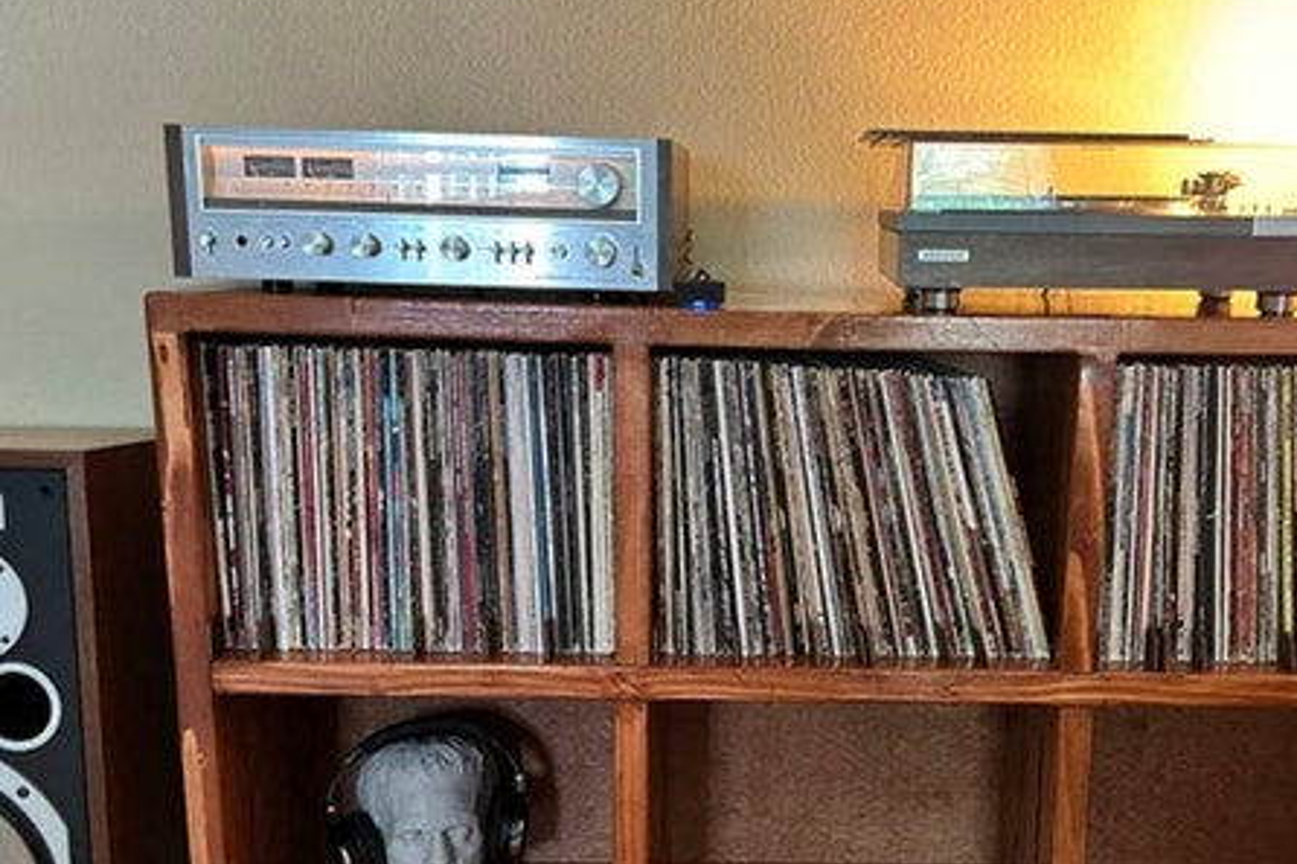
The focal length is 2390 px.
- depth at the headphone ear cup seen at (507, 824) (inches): 93.3
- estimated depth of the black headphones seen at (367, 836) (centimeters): 229.6
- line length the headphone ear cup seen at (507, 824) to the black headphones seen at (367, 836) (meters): 0.145
